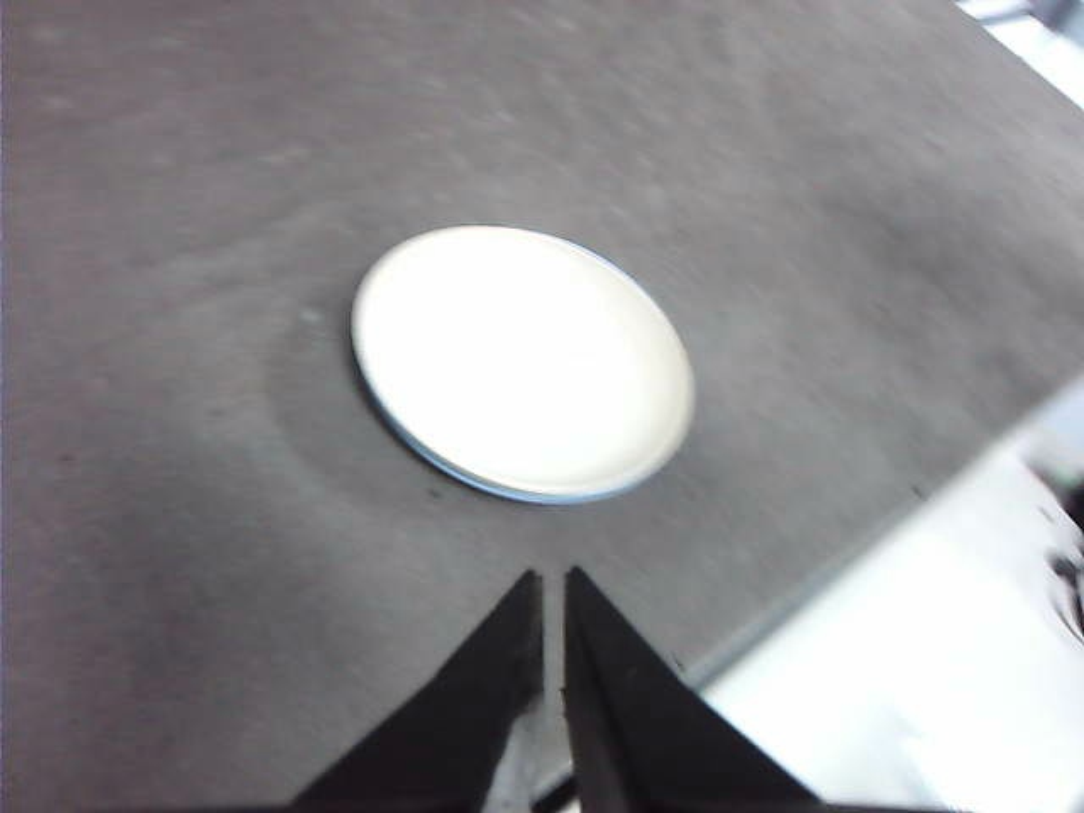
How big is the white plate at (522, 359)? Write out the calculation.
Real span ≈ 21.6 cm
Edges: (353, 308), (690, 421)
Apparent span = √((690 − 353)² + (421 − 308)²) = 355 px
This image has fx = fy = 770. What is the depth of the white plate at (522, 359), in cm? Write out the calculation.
Distance = focal length × real span ÷ apparent span = 770 × 21.6 ÷ 355 = 46.9 cm
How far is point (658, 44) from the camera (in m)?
0.730
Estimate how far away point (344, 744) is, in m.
0.347
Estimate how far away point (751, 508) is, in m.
0.472
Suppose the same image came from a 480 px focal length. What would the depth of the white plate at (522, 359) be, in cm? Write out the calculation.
Distance = focal length × real span ÷ apparent span = 480 × 21.6 ÷ 355 = 29.2 cm
